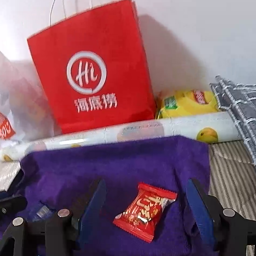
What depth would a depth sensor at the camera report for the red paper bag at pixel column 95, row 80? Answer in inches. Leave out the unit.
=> 11.9
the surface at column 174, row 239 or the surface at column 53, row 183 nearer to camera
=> surface at column 174, row 239
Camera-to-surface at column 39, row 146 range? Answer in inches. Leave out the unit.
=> 13.1
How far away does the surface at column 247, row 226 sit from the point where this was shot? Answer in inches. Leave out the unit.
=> 2.0
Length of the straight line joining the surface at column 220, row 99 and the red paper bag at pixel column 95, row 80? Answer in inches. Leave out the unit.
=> 10.7
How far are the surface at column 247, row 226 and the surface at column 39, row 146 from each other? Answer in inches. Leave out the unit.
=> 14.9
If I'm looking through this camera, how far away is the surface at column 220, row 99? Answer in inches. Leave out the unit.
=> 13.0
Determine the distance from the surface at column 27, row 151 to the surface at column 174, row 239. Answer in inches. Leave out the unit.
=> 13.9
